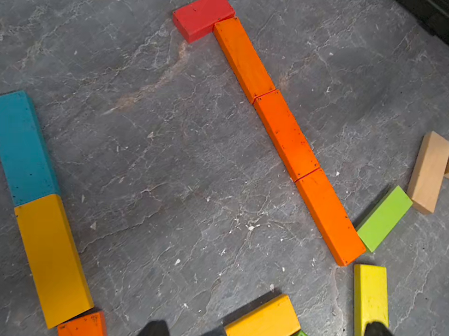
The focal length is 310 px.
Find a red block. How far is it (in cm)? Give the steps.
Location: (196, 18)
Edges: (178, 29), (228, 2)
Size in the image = sqrt((228 - 178)^2 + (29 - 2)^2) = 57 px
Actual size ≈ 6.3 cm
Distance from the camera = focal length * actual size / size in the image = 310 * 6.3 / 57 = 34.3 cm
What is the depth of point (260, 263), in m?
0.286
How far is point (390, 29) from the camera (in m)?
0.411
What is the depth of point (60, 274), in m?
0.233
